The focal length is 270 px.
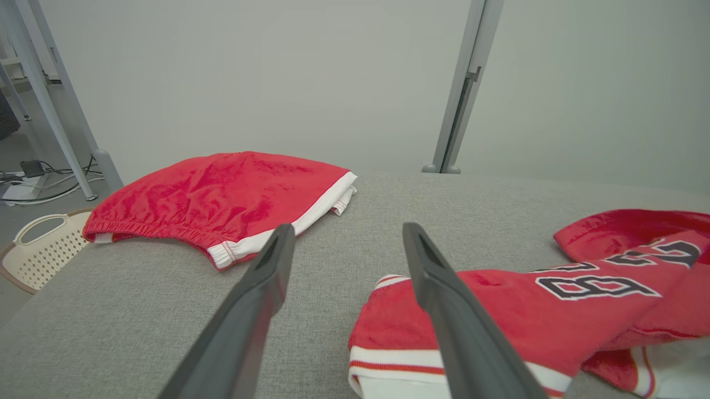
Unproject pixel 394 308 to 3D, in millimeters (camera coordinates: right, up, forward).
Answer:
(25, -61, 173)

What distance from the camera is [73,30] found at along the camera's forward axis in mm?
560

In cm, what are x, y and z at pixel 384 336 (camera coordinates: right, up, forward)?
(1.7, -7.2, 15.8)

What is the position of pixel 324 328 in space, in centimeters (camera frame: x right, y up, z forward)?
(-2.3, -9.0, 21.0)

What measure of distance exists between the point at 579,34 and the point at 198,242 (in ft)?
2.81

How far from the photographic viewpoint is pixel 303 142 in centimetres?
73.8

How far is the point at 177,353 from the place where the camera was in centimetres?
19.2

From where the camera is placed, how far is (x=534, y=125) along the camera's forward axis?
0.71m

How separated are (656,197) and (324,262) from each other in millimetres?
609

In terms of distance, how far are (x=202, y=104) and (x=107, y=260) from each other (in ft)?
1.76

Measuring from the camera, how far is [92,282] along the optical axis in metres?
0.24

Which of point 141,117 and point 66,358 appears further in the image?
point 141,117

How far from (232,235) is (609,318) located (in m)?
0.29

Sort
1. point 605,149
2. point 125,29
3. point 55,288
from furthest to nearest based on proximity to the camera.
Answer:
point 605,149 → point 125,29 → point 55,288

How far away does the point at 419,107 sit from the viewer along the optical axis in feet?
2.25

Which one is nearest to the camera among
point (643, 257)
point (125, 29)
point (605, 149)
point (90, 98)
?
point (643, 257)

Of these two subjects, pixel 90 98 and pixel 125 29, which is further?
pixel 90 98

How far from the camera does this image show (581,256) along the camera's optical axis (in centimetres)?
26.7

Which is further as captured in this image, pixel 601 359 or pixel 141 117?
pixel 141 117

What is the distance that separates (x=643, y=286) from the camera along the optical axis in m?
0.18

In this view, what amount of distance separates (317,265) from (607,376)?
240mm

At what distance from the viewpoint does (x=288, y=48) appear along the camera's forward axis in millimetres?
605

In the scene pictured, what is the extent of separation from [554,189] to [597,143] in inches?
19.19
